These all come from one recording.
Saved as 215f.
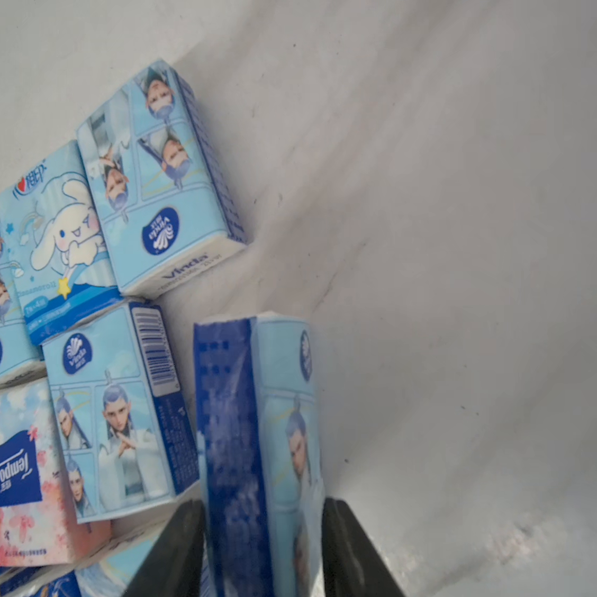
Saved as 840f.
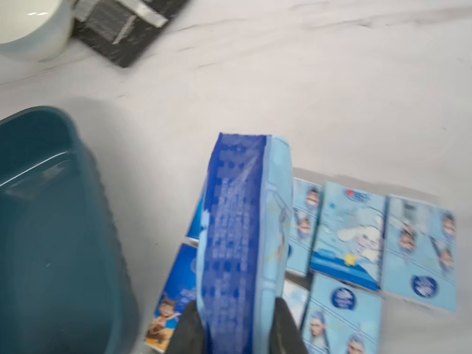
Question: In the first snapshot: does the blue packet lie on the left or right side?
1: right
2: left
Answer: 2: left

